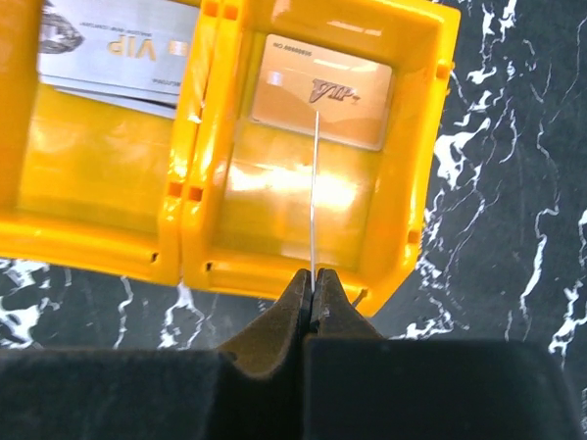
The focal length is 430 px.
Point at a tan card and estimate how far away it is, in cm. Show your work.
Location: (314, 78)
Edges: (259, 76), (387, 108)
Span in the image = √((387 − 259)² + (108 − 76)²) = 132 px
Real span ≈ 8.7 cm
Depth = focal length × real span / span in the image = 430 × 8.7 / 132 = 28.3 cm
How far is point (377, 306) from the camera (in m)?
0.256
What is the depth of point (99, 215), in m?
0.266
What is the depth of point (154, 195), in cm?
27.0
